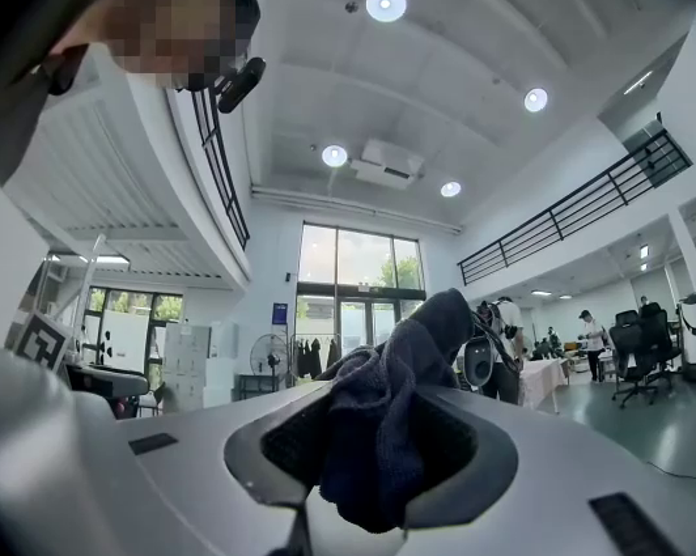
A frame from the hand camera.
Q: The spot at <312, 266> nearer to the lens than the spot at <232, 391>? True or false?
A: false
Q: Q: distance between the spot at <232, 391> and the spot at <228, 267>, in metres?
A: 2.11
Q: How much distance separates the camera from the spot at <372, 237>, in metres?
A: 5.65
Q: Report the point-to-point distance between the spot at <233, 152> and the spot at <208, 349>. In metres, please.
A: 3.49
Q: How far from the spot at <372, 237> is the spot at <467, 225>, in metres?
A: 3.10
